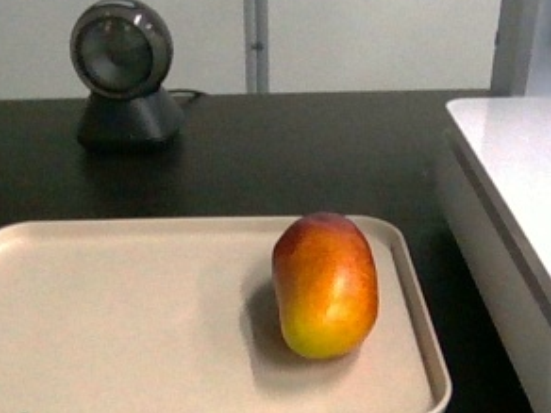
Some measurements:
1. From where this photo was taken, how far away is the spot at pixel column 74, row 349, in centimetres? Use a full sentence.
Looking through the camera, the spot at pixel column 74, row 349 is about 44.9 cm away.
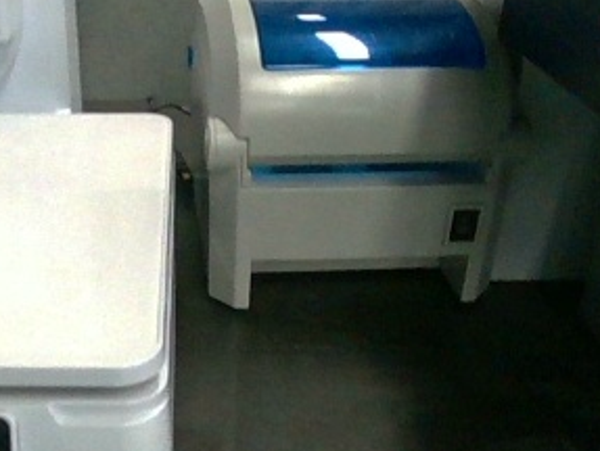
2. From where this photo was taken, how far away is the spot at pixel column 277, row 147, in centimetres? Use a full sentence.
Looking through the camera, the spot at pixel column 277, row 147 is about 47.3 cm away.
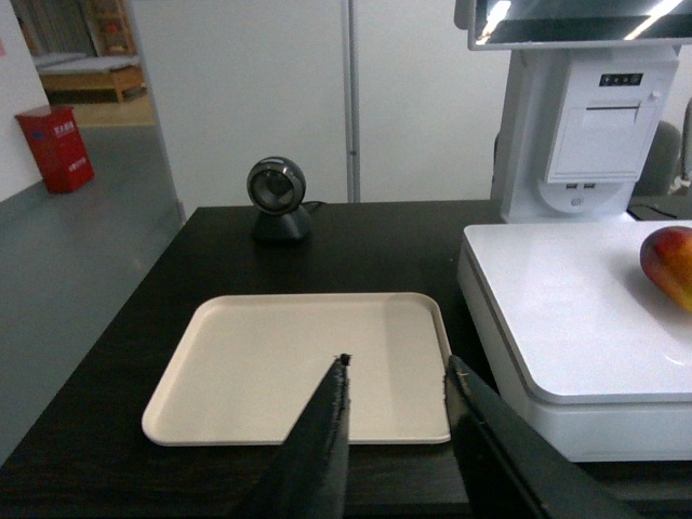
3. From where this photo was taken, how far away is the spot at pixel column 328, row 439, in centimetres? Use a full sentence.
Looking through the camera, the spot at pixel column 328, row 439 is about 7.2 cm away.
